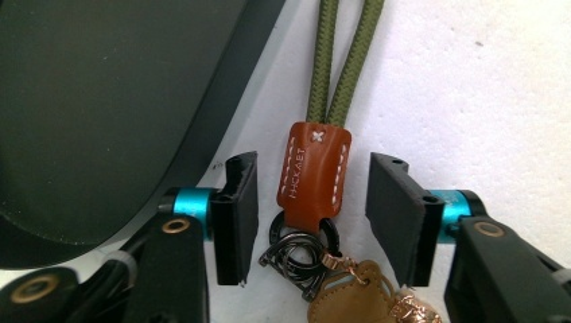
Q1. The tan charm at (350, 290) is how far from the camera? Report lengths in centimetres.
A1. 11.0 cm

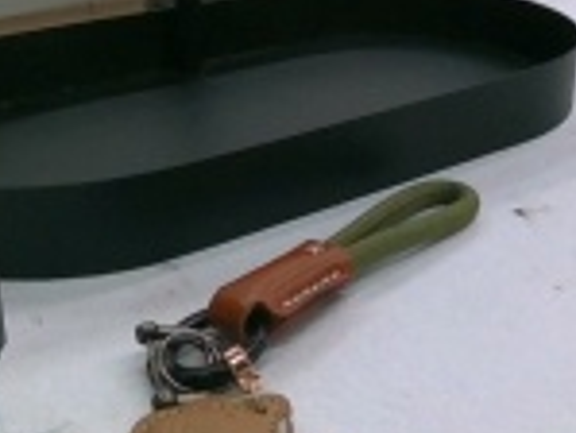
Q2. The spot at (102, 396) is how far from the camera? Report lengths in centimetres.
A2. 20.2 cm

